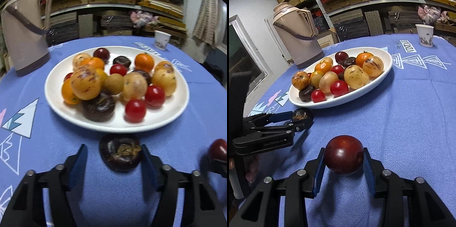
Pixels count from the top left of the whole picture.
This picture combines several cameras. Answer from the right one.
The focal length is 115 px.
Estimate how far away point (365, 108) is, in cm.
18.2
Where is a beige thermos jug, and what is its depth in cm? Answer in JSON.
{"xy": [298, 35], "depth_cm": 34.5}
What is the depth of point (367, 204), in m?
0.10
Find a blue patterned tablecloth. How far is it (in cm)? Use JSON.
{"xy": [429, 121], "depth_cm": 12.6}
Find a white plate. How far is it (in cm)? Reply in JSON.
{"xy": [382, 74], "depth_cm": 16.4}
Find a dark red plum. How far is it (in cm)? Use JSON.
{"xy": [344, 154], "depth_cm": 10.2}
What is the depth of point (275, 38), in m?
1.04
